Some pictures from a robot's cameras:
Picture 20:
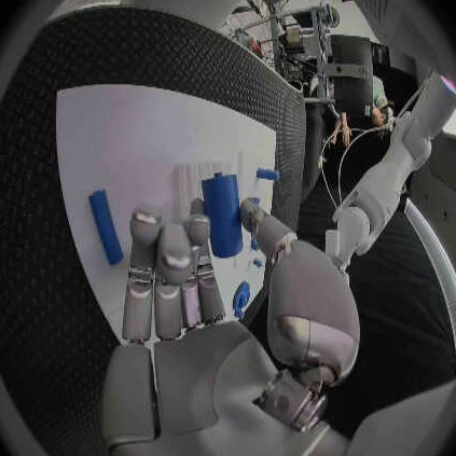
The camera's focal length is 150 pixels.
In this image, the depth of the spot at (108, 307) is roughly 10.8 cm.
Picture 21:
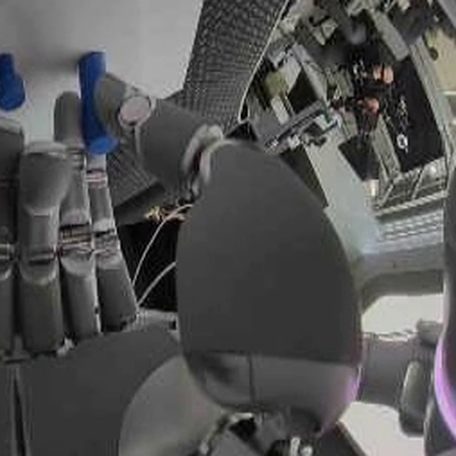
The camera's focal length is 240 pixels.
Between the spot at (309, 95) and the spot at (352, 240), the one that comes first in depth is the spot at (309, 95).
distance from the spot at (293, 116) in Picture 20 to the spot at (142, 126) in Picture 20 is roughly 48.1 cm
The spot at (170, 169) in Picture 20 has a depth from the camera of 14.4 cm.
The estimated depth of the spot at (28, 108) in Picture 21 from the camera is 9.8 cm.
